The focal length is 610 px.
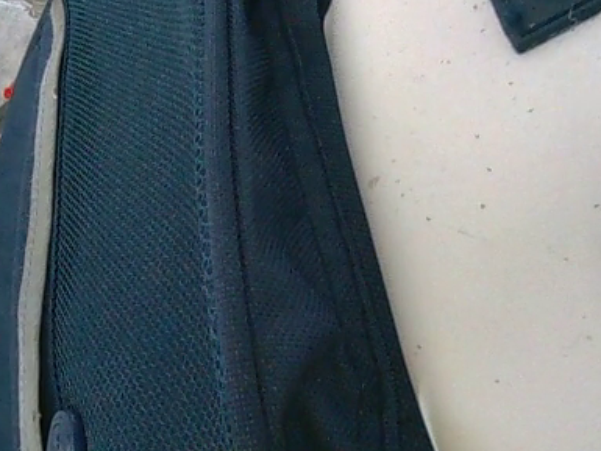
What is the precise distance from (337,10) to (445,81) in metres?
0.031

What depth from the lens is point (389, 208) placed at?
117mm

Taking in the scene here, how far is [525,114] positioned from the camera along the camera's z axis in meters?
0.106

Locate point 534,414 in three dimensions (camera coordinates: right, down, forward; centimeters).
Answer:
(3.6, 3.0, 9.6)

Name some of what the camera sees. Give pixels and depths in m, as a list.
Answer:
- white panel (486, 269): 0.104 m

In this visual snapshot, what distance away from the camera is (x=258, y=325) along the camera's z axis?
99 mm

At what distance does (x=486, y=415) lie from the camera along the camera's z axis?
9.9 centimetres

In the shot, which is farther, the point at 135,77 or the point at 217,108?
the point at 135,77

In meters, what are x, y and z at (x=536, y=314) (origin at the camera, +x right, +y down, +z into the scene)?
(0.037, 0.014, 0.098)

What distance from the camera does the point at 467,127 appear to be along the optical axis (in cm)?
11.1

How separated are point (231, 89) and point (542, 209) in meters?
0.059

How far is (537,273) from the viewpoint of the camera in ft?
0.327

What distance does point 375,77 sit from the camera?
0.401ft

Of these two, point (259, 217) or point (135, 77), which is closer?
point (259, 217)

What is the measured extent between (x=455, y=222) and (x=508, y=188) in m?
0.010

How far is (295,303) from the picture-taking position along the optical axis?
0.354ft

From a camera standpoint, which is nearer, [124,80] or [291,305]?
[291,305]

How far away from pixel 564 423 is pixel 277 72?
0.275 feet
